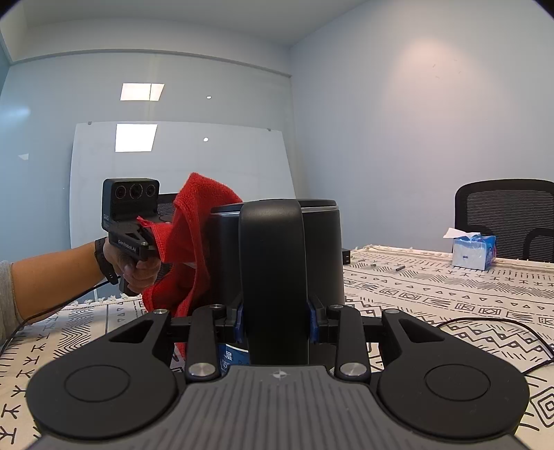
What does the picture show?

A black gripper faces a dark rounded object and a red cloth on a patterned table, with a person's hand holding a black device at the left.

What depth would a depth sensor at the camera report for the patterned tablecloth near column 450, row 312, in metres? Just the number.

0.32

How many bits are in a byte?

Eight bits

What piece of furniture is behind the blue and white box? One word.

Chair

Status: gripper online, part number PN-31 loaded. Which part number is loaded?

The loaded part number is PN-31.

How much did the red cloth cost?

I can't tell the red cloth's price from the photo.

